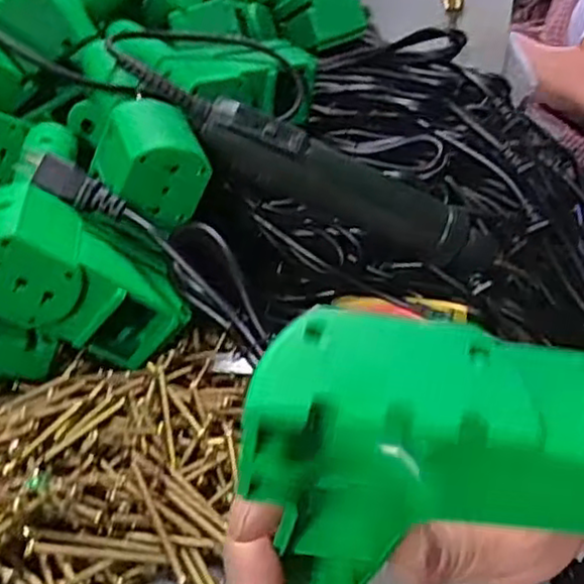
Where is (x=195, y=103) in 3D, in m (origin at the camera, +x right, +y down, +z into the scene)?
(-0.059, -0.116, 0.449)

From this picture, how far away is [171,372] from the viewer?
401mm

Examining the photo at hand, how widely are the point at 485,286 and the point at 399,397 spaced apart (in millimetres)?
362

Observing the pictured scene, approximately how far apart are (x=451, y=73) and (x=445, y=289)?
0.179 meters

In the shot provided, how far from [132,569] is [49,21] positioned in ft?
1.179

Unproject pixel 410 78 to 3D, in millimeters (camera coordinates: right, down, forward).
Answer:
(95, -171, 582)

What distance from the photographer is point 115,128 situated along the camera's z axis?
1.361ft

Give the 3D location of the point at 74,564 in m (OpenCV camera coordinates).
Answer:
(-0.087, 0.109, 0.300)

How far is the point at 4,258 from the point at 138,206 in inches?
3.34

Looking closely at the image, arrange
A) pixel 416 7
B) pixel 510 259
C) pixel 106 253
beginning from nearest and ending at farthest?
pixel 106 253 → pixel 510 259 → pixel 416 7

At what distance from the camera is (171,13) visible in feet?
1.813

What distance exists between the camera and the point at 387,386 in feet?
0.469

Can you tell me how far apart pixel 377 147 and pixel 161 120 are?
207 mm

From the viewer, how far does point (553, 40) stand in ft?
4.039

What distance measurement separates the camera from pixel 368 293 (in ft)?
1.662

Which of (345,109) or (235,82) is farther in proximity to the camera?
(345,109)

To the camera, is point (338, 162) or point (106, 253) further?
point (338, 162)

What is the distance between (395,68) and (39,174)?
317 millimetres

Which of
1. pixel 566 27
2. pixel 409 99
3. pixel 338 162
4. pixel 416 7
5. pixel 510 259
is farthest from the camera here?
pixel 566 27

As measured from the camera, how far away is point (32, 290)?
0.373 metres

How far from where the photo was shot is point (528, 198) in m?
0.516

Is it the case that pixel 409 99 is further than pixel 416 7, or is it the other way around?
pixel 416 7

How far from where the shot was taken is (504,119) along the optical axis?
539 millimetres
